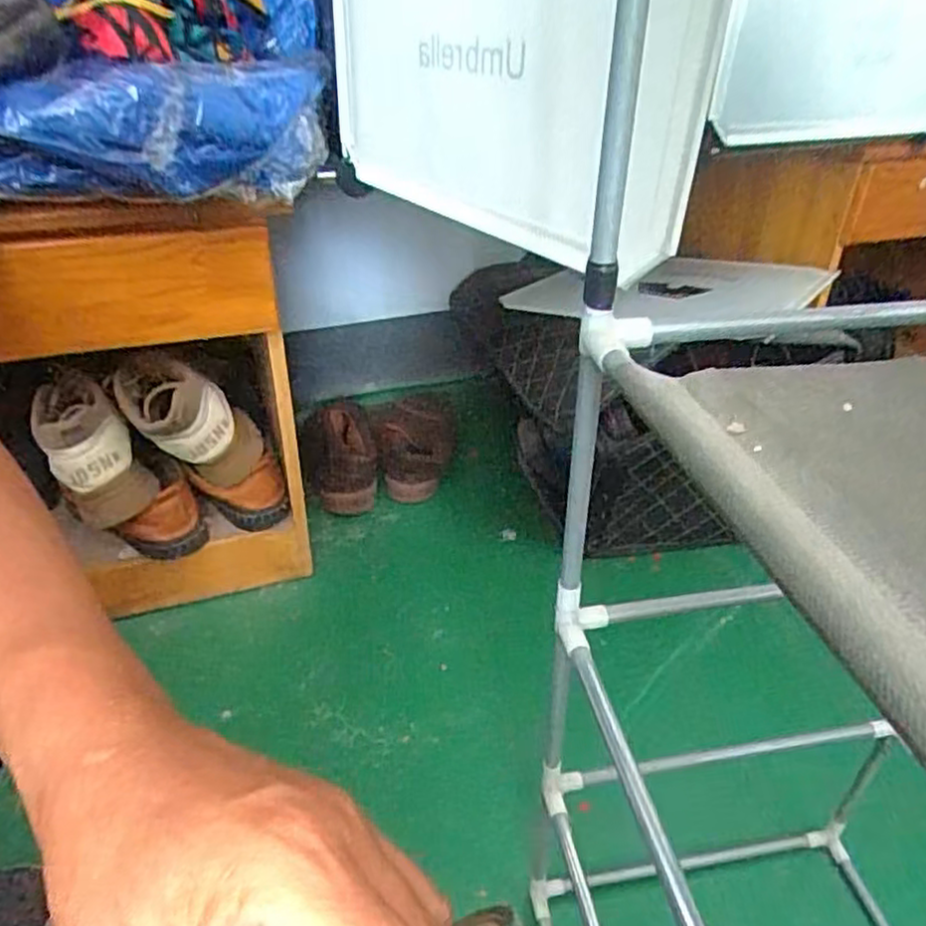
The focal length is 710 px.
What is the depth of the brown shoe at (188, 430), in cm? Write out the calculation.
Edges: (126, 357), (287, 515)
True size across the view ≈ 25.3 cm
Size in the image = √((287 − 126)² + (515 − 357)²) = 226 px
Distance = focal length × true size / size in the image = 710 × 25.3 / 226 = 79.5 cm
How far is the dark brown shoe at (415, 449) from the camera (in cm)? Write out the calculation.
Edges: (415, 394), (415, 504)
True size across the view ≈ 17.2 cm
Size in the image = 504 − 394 = 110 px
Distance = focal length × true size / size in the image = 710 × 17.2 / 110 = 111.0 cm
